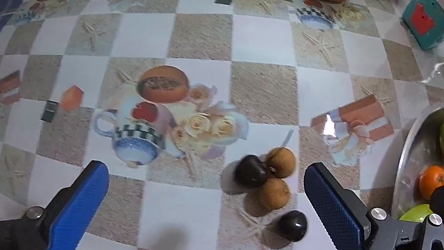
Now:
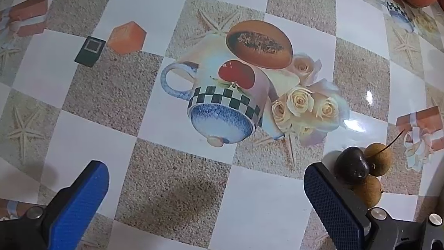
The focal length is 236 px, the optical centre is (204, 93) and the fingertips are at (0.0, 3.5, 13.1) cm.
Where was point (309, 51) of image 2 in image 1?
[204, 80]
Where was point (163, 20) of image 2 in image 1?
[93, 81]
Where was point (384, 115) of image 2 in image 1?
[293, 119]
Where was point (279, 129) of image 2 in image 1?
[180, 150]
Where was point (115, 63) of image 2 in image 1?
[65, 117]
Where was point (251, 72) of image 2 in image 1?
[155, 108]
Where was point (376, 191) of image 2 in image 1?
[277, 192]
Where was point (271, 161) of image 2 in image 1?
[176, 175]
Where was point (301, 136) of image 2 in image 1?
[200, 153]
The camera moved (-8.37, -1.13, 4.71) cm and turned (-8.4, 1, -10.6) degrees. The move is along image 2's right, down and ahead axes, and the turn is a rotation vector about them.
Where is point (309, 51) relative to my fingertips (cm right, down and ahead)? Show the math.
Match in image 1: (204, 80)
Lens distortion: too large to triangulate
Depth ≈ 17.6 cm
Right of the camera ≈ 8.5 cm
Down from the camera ≈ -3.4 cm
From the fingertips = (right, down, depth) − fingertips = (8.5, -3.4, 17.6) − (0.0, 3.5, 13.1) = (8.5, -6.9, 4.5) cm
Between the fingers? no
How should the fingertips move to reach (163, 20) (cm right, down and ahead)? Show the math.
Match in image 1: (93, 81)
Lens distortion: too large to triangulate
Depth ≈ 17.9 cm
Right of the camera ≈ -3.2 cm
Down from the camera ≈ -5.7 cm
From the fingertips = (right, down, depth) − fingertips = (-3.2, -5.7, 17.9) − (0.0, 3.5, 13.1) = (-3.2, -9.2, 4.8) cm
Between the fingers? no
